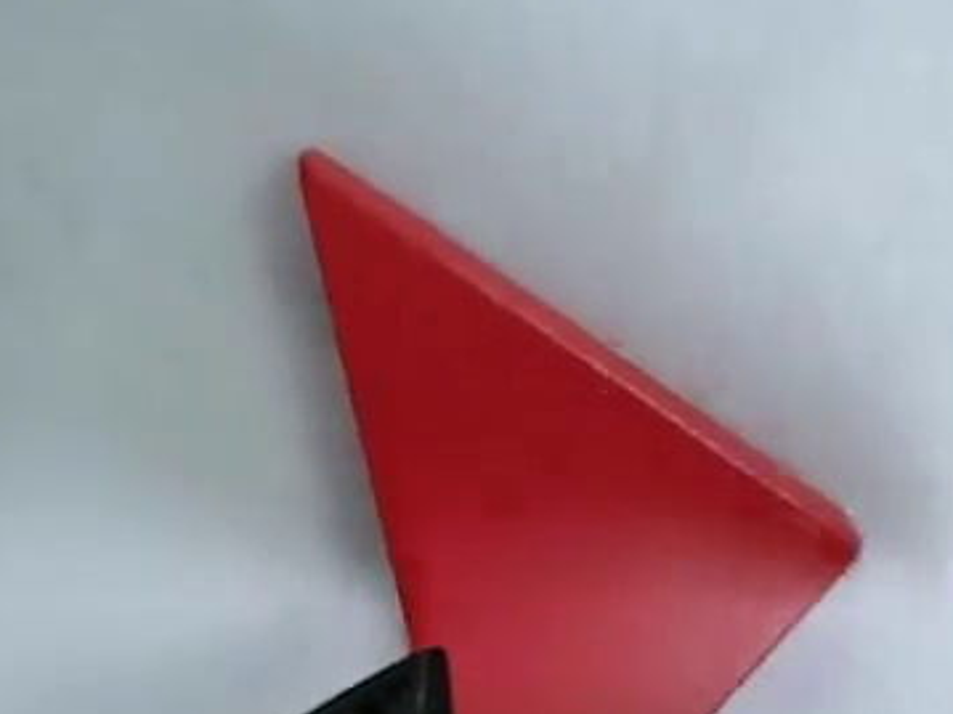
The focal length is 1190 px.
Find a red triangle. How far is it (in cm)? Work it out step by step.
Location: (601, 556)
Endpoints: (388, 553), (764, 459)
Size in the image = sqrt((764 - 388)**2 + (553 - 459)**2) = 388 px
Actual size ~ 4.0 cm
Depth = focal length * actual size / size in the image = 1190 * 4.0 / 388 = 12.3 cm
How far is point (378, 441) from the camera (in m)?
0.122
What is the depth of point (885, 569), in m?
0.136
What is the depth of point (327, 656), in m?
0.140
